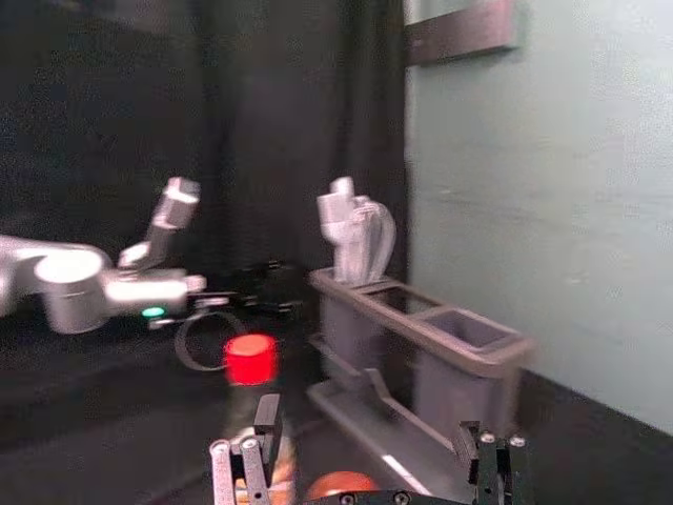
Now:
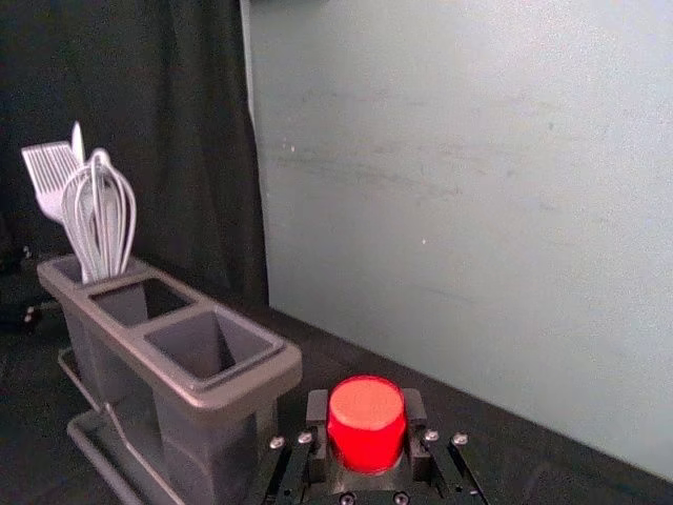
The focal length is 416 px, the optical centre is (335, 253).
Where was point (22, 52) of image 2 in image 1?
[251, 115]
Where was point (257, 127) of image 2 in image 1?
[412, 171]
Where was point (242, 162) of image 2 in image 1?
[397, 200]
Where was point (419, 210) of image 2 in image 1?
[569, 252]
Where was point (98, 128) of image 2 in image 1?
[291, 170]
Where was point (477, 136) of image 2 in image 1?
[637, 186]
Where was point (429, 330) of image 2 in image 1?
[572, 367]
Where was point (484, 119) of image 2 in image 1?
[645, 171]
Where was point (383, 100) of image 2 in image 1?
[539, 152]
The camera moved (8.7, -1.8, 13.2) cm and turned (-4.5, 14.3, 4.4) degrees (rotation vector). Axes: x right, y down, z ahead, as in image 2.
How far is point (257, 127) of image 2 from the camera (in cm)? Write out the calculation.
Same point in image 1: (412, 171)
Lens distortion: small
Corrected for the turn = (412, 171) rotated by (4.5, -14.3, -4.4) degrees = (300, 136)
Disparity in x = 300 - 257 = 43 px
Pixels from centre = 300 - 335 = -35 px
Depth = (focal length × move right - pixels from centre × move ahead) / disparity = (416 × 8.7 - (-35) × 13.2) / 43 = (3619.2 - (-462)) / 43 = 4081.2 / 43 = 94.9 cm
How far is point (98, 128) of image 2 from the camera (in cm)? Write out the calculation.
Same point in image 1: (291, 170)
Lens distortion: small
Corrected for the turn = (291, 170) rotated by (4.5, -14.3, -4.4) degrees = (171, 137)
Disparity in x = 171 - 98 = 73 px
Pixels from centre = 171 - 335 = -164 px
Depth = (focal length × move right - pixels from centre × move ahead) / disparity = (416 × 8.7 - (-164) × 13.2) / 73 = (3619.2 - (-2164.8)) / 73 = 5784 / 73 = 79.2 cm
